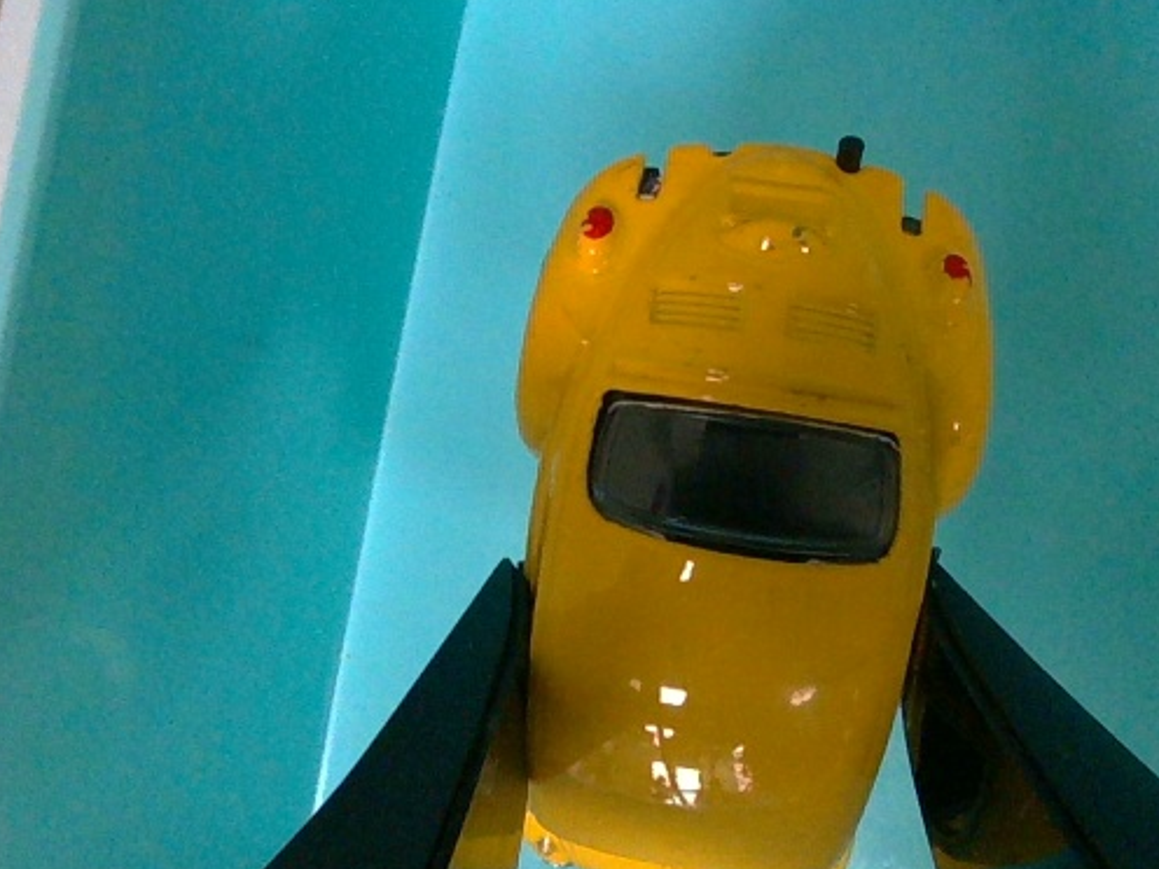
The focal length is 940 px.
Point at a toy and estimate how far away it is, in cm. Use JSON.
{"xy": [753, 297], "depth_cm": 8.0}
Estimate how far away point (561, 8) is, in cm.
20.8
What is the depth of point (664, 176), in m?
0.09
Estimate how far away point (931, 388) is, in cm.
8.4
